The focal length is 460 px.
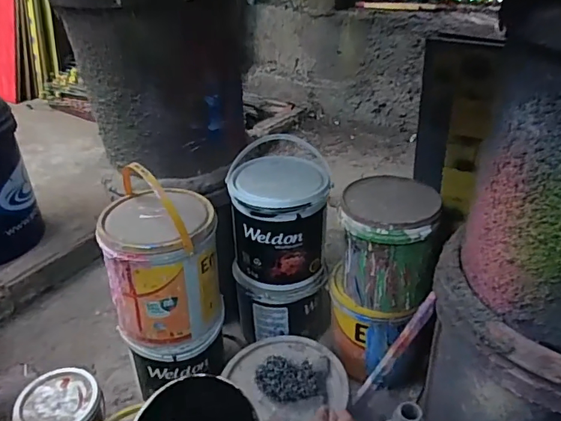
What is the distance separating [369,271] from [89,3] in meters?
0.580

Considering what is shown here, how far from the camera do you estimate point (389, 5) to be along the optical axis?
1935mm

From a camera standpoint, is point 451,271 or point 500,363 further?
point 451,271

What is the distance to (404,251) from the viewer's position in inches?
27.83

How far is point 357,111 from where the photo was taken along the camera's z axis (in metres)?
1.937

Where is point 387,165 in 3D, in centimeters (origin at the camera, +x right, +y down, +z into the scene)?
(38.8, -16.3, 167.9)

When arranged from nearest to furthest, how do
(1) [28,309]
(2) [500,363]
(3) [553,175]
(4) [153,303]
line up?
(3) [553,175] → (2) [500,363] → (4) [153,303] → (1) [28,309]

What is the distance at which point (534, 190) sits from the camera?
423 mm

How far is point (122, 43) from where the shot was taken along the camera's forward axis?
27.39 inches

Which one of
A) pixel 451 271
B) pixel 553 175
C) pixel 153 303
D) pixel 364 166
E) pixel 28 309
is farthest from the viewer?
pixel 364 166

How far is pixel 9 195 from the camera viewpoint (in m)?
1.205

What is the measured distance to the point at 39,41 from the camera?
2.268 metres

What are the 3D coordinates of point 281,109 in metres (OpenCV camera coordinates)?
(0.004, -0.448, 2.042)

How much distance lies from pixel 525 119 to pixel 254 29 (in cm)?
189.4

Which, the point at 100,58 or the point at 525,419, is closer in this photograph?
the point at 525,419

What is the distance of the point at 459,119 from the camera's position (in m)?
0.730

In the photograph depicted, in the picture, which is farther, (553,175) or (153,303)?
(153,303)

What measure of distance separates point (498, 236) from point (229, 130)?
0.538 metres

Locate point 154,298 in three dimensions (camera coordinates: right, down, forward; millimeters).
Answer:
(-192, 133, 700)

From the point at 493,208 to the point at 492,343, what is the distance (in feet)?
0.495

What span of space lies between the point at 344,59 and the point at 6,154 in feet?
4.327

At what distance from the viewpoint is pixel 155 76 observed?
0.728 m

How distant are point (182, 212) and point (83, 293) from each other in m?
0.614
